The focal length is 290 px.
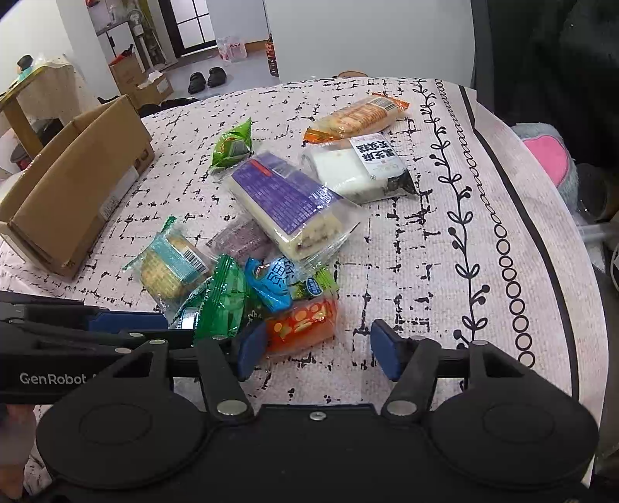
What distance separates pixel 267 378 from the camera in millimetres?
151

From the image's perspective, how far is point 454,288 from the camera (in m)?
0.162

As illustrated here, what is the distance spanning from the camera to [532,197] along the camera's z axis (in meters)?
0.166

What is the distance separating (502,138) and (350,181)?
14.8 centimetres

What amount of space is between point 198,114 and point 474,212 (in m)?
0.365

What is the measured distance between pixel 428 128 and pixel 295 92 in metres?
0.185

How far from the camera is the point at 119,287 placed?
20.5 cm

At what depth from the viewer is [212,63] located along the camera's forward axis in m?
1.936

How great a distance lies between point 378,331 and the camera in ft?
0.380

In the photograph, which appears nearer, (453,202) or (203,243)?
(453,202)

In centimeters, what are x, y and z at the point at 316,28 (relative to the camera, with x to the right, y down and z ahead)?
(-0.6, -95.9, 95.2)

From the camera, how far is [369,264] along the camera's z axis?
184mm

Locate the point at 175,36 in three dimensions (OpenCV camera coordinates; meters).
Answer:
(-1.502, -2.290, 2.113)

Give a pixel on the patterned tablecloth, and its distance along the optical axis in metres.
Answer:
(406, 252), 0.185 metres

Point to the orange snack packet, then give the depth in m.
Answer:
[300, 325], 0.153 m

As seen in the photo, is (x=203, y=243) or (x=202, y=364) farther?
(x=203, y=243)

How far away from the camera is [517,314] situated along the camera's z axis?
13.4cm

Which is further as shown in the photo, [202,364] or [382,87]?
[382,87]

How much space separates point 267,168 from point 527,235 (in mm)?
195
